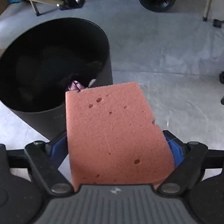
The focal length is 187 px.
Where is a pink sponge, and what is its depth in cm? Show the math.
Pixel: (114, 132)
Edges: (67, 141), (162, 130)
Size in the image = sqrt((162 - 67)**2 + (141 - 130)**2) = 96 px
Real size ~ 6.3 cm
Distance from the camera = focal length * real size / size in the image = 187 * 6.3 / 96 = 12.3 cm
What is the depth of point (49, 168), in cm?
6.9
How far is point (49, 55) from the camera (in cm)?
41.4
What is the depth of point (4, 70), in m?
0.313
